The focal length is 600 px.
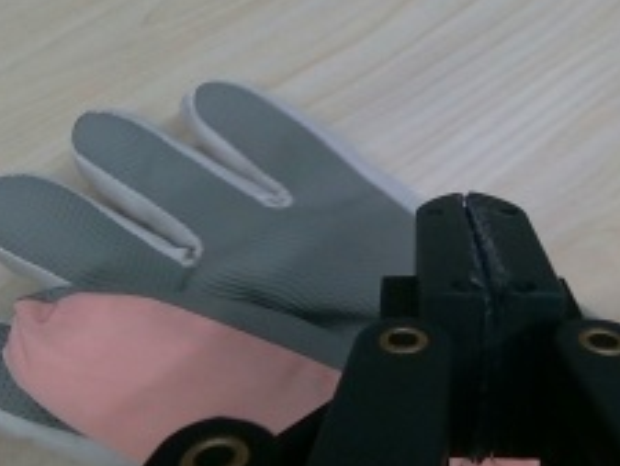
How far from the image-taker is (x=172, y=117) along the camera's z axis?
21.7 centimetres

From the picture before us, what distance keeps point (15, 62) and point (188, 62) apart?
0.199ft

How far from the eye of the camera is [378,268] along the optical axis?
163 mm

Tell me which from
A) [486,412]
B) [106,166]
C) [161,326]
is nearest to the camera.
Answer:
[486,412]

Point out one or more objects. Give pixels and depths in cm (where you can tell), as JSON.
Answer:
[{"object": "wooden table", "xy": [602, 70], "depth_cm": 21.0}, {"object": "pink-and-grey glove", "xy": [188, 290]}]

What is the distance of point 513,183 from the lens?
0.196 metres

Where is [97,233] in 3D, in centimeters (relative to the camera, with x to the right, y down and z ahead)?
(-5.6, 0.0, 17.4)

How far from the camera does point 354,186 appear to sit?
0.581 feet

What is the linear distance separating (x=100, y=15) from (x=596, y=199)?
19.4 centimetres

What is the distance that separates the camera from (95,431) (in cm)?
12.1

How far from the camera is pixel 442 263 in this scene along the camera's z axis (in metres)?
0.087

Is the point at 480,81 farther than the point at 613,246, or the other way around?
the point at 480,81

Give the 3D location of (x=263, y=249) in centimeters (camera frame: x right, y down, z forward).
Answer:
(-1.2, 0.4, 16.5)

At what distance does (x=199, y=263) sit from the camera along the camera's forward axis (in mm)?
165

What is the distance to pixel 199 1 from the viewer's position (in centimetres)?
23.5

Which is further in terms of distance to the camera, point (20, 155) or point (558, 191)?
point (20, 155)

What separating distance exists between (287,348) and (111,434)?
0.034 metres

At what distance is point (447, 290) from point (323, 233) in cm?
9.0
